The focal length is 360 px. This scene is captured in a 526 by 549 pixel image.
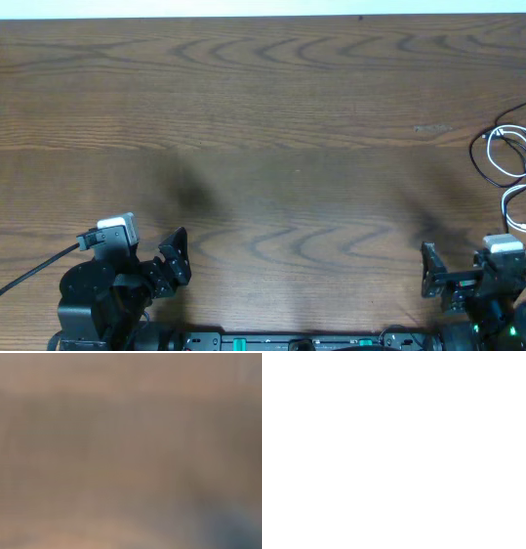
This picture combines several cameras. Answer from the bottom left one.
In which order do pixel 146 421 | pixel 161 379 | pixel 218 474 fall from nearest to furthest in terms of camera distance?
pixel 218 474 < pixel 146 421 < pixel 161 379

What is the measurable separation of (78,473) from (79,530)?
61 millimetres

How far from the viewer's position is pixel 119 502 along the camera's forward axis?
35.2 centimetres

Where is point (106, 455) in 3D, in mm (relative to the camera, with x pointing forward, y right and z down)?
(384, -24, 5)

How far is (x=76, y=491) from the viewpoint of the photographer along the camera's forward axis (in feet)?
1.20

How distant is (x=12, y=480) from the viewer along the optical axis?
0.38 meters

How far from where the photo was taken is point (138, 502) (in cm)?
34.9

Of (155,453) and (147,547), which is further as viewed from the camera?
(155,453)

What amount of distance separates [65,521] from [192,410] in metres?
0.18

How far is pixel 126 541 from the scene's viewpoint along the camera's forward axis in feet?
1.08

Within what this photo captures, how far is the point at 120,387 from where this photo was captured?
0.44 metres

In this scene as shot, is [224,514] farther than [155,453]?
No

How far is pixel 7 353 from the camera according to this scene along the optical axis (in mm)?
499

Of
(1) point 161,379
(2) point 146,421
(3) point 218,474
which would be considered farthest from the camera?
(1) point 161,379

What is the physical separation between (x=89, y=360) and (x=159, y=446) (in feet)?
0.55

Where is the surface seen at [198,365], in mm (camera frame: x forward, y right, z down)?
(438, 84, -105)

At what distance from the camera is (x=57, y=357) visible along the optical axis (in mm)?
482

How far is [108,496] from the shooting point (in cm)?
35.8

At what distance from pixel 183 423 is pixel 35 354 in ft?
0.76

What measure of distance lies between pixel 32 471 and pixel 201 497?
0.17 m

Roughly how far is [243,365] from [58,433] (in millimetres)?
233

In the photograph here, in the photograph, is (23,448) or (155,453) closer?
(155,453)

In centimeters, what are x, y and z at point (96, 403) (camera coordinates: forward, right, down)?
(42.7, -3.9, -5.6)
